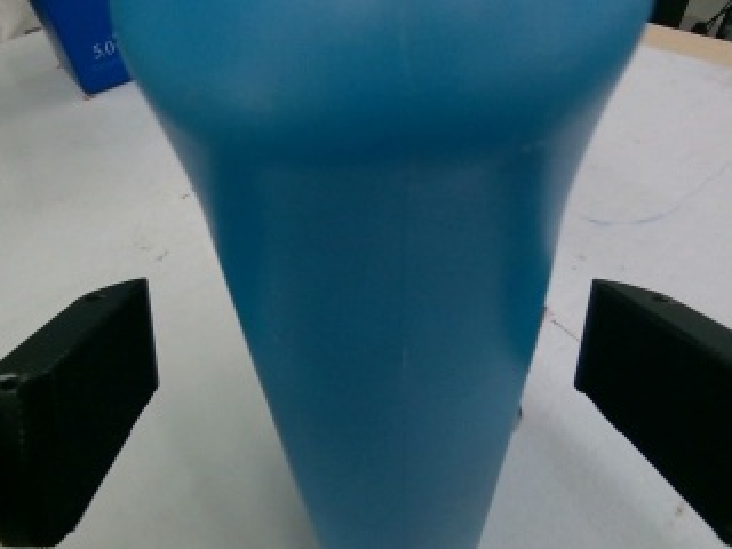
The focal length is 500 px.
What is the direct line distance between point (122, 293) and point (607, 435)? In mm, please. 167 mm
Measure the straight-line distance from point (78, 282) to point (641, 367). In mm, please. 249 mm
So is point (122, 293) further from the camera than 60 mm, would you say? yes
